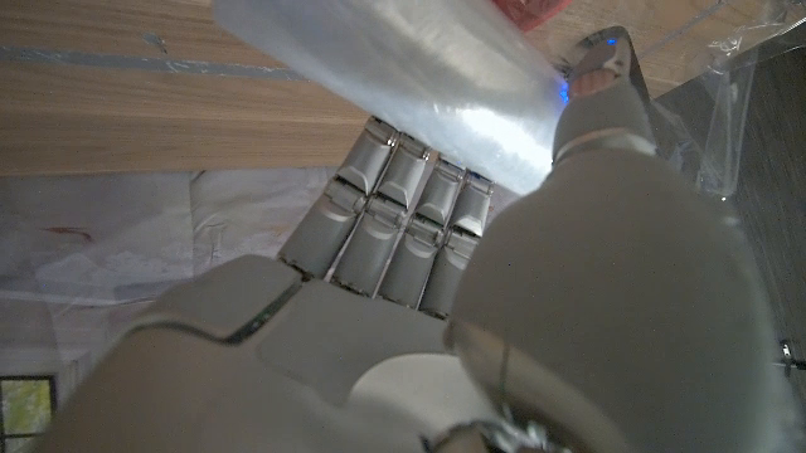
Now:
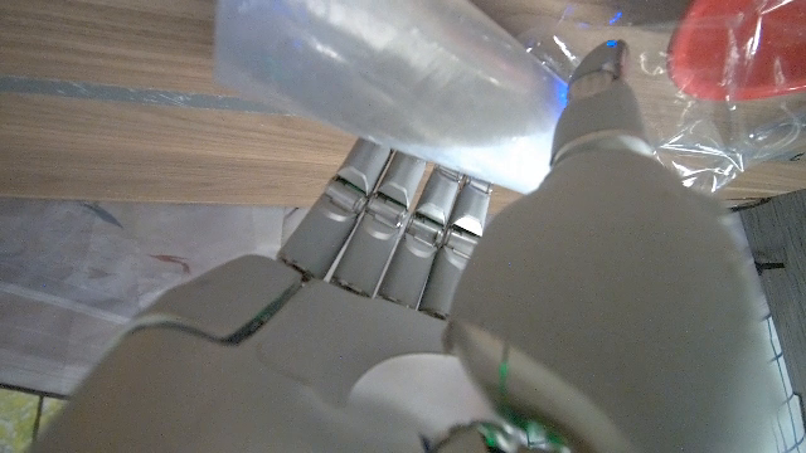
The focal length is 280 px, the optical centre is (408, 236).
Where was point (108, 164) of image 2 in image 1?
out of view
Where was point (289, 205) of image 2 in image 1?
[193, 169]
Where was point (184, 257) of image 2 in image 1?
[82, 227]
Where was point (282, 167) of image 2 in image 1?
[178, 126]
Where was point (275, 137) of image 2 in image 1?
[164, 95]
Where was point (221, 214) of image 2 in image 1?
[118, 182]
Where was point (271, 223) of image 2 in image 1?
[177, 188]
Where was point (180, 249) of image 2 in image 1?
[77, 220]
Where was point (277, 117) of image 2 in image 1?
[163, 75]
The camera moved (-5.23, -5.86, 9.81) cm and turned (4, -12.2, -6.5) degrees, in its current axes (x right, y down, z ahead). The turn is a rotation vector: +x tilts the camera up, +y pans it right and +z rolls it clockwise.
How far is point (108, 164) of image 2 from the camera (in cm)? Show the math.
Same point in image 1: out of view, so can't triangulate
Depth by eye ~ 31.0 cm
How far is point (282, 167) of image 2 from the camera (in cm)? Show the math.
Same point in image 1: (178, 126)
Lens distortion: small, but non-square pixels can throw off triangulation
Depth by eye ~ 33.4 cm
